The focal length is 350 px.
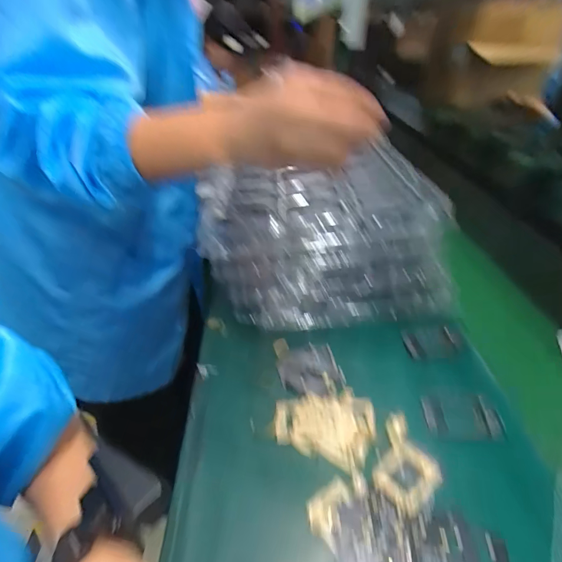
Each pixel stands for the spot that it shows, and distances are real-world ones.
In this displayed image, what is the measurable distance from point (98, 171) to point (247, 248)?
0.177 metres

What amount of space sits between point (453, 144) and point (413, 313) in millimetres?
989

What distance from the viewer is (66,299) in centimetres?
53.4

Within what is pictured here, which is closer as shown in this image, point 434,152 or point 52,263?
point 52,263

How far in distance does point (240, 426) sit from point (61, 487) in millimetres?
164

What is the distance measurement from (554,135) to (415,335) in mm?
1092

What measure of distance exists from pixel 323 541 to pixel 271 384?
16.4 cm

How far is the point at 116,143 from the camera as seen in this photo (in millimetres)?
300

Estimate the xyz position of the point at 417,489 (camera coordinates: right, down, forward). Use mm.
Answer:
(122, 187, 314)

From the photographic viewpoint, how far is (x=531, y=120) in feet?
3.601

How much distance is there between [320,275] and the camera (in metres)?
0.454

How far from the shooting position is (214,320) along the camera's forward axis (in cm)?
51.0

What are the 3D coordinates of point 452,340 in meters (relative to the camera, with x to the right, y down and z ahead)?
(0.217, 0.075, 0.443)

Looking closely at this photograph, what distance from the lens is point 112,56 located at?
0.345m

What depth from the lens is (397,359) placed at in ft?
1.503

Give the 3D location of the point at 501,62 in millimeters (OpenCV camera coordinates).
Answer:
(1006, -998, 1604)

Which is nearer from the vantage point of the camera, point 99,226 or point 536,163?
point 99,226

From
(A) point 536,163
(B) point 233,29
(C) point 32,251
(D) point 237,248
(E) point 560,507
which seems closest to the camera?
(E) point 560,507

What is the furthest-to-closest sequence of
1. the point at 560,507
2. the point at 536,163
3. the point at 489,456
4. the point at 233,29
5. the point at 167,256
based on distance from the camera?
the point at 233,29, the point at 536,163, the point at 167,256, the point at 489,456, the point at 560,507

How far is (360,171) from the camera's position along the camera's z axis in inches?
19.46

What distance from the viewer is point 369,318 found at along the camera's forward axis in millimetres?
482

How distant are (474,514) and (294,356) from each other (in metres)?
0.237

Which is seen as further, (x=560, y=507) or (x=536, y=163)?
(x=536, y=163)
